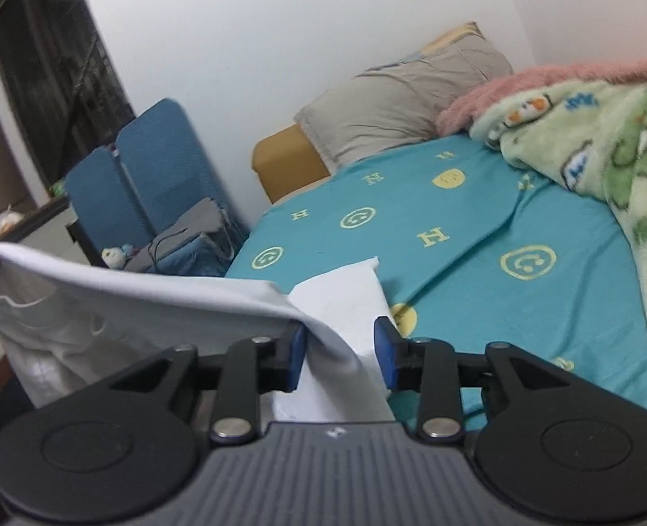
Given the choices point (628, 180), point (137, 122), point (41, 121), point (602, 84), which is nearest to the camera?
point (628, 180)

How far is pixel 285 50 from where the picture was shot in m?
1.114

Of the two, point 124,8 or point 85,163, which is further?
point 85,163

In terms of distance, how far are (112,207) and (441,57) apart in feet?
4.783

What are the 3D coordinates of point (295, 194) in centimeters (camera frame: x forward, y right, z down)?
(107.6, -8.7, -20.7)

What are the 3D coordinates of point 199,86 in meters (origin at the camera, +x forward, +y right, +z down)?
(1.214, -0.489, -0.675)

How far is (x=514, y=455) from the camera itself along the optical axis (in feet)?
0.154

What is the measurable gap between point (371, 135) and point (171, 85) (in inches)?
34.12

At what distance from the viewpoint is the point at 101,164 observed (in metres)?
1.353

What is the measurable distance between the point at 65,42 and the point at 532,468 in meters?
2.154

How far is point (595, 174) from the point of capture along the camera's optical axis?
15.08 inches

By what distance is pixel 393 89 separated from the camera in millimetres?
960

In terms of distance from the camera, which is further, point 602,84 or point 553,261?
point 602,84

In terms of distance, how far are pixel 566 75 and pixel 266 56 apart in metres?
0.996

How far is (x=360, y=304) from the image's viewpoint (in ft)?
1.259

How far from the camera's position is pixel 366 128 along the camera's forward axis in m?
0.983

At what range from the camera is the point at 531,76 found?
0.598 metres
